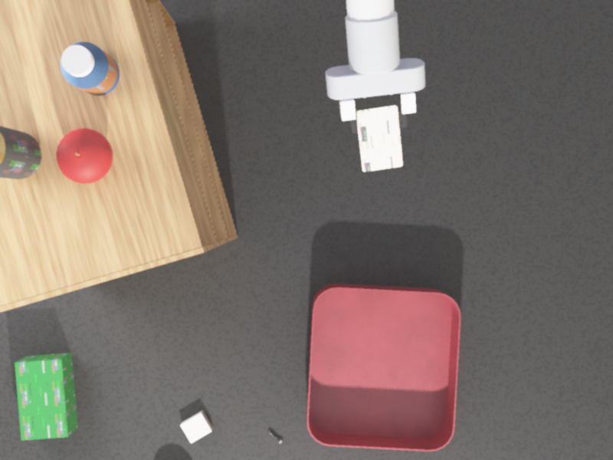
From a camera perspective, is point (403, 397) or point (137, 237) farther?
point (403, 397)

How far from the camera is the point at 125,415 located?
5.182 feet

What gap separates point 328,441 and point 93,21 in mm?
801

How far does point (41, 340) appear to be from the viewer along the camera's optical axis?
5.172 ft

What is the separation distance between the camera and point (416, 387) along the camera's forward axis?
1.576m

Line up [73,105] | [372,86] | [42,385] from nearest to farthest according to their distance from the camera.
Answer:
[73,105], [372,86], [42,385]

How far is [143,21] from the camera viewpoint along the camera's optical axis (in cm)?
121.1

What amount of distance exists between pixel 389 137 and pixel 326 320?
1.476ft

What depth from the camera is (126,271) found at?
104.4 cm

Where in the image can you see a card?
(379, 138)

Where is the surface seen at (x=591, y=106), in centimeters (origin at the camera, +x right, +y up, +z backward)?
(47.8, 20.7, -156.9)

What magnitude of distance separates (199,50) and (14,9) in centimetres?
55.1

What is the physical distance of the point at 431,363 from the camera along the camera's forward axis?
157.5cm

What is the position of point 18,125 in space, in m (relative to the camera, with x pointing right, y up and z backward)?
(-0.321, 0.117, -1.040)

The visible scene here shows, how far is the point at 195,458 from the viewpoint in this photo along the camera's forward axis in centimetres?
158.1

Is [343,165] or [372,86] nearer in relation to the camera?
[372,86]

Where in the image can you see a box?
(46, 396)

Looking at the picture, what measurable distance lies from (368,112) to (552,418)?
2.260 feet

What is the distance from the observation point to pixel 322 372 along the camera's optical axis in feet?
5.168
